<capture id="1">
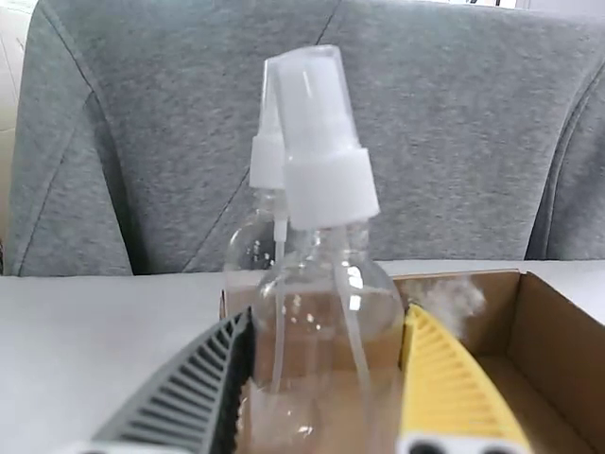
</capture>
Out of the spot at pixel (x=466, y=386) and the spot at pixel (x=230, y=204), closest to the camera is the spot at pixel (x=466, y=386).
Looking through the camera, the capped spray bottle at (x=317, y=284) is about 4.3 in away.
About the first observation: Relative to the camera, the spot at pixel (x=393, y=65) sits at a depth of 10.3 in.
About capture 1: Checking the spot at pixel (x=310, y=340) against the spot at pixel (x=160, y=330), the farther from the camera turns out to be the spot at pixel (x=160, y=330).
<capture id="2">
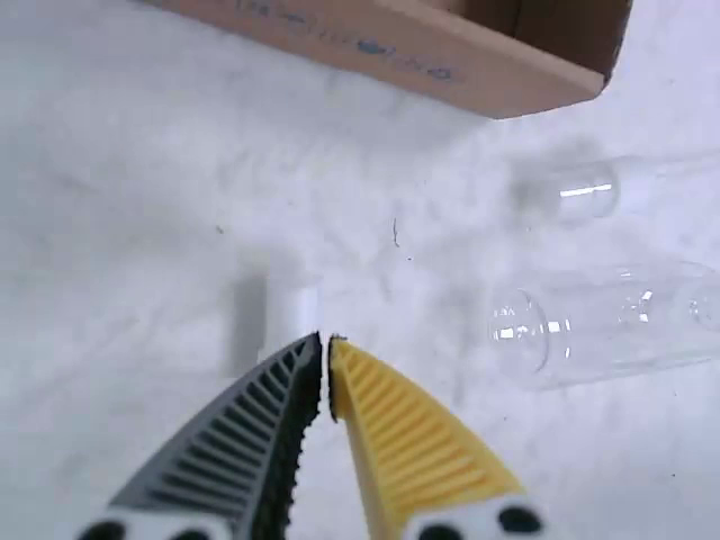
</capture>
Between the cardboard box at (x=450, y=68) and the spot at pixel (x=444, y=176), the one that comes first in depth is the cardboard box at (x=450, y=68).
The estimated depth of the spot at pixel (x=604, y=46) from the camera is 5.8 in.
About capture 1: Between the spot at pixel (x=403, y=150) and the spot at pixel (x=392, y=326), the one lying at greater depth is the spot at pixel (x=403, y=150).
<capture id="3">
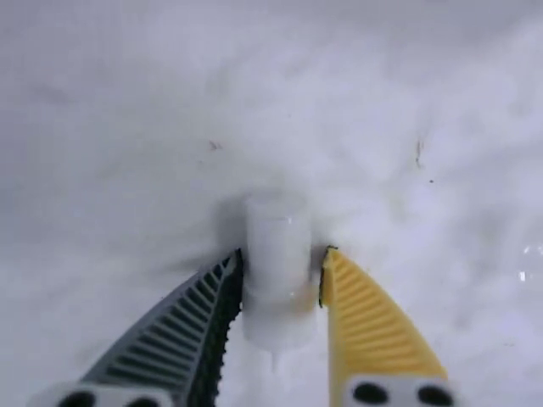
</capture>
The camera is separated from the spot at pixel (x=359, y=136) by 4.7 in.
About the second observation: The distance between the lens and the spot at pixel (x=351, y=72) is 7.0 in.
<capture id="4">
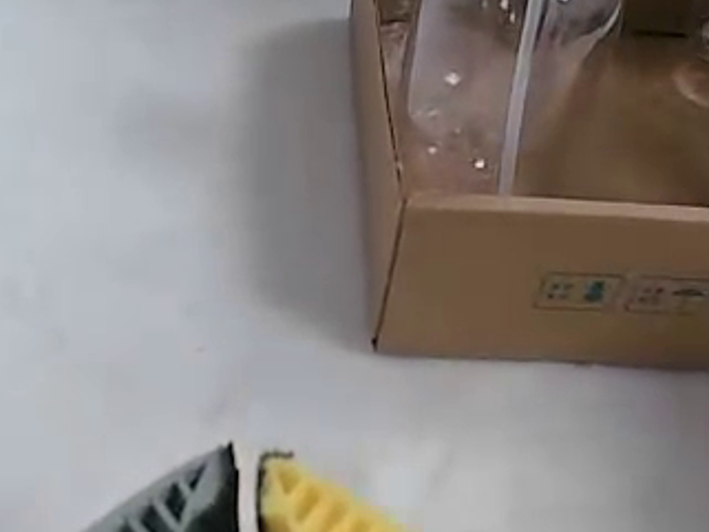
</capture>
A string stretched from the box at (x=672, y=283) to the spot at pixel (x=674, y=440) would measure 1.6 in.
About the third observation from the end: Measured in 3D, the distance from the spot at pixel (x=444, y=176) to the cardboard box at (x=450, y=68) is 2.1 in.
